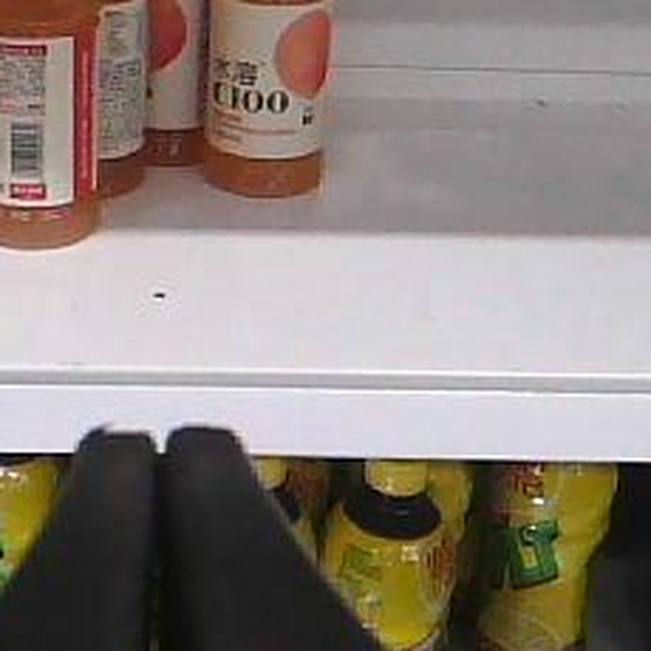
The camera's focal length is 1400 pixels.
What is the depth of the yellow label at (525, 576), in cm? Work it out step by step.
Physical span ≈ 5.8 cm
Edges: (481, 572), (588, 584)
Span in pixels = √((588 − 481)² + (584 − 572)²) = 108 px
Distance from the camera = focal length × physical span ÷ span in pixels = 1400 × 5.8 ÷ 108 = 75.2 cm
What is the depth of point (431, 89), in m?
0.881
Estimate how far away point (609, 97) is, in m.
0.885
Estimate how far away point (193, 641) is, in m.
0.088
